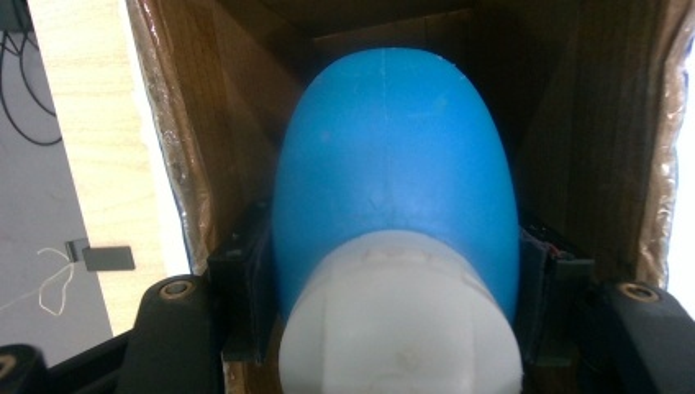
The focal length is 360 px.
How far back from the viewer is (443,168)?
70 mm

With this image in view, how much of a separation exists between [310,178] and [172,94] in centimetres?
3.5

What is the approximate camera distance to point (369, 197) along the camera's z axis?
2.69 inches

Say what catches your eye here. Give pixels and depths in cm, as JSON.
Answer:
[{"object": "white cap", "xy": [402, 320], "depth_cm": 5.1}, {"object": "blue bottle", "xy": [394, 155], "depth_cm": 6.9}]

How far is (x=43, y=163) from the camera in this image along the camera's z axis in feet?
3.59

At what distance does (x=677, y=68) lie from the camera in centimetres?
6.1

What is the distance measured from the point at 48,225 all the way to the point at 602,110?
1.49 meters

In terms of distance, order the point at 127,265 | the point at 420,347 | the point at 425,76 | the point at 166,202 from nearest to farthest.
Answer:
the point at 420,347
the point at 425,76
the point at 166,202
the point at 127,265

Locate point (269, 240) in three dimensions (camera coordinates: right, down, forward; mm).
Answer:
(-18, 10, 81)

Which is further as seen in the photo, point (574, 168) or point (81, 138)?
point (81, 138)

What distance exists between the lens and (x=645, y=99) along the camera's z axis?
66 millimetres

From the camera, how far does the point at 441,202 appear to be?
69mm

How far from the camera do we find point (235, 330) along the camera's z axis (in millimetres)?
72

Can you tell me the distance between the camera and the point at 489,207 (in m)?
0.07

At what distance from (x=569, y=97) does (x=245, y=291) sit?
93 mm

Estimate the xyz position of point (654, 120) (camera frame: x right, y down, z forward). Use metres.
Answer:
(0.056, -0.014, 0.064)

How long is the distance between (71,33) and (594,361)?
357 millimetres

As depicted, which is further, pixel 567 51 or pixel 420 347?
pixel 567 51
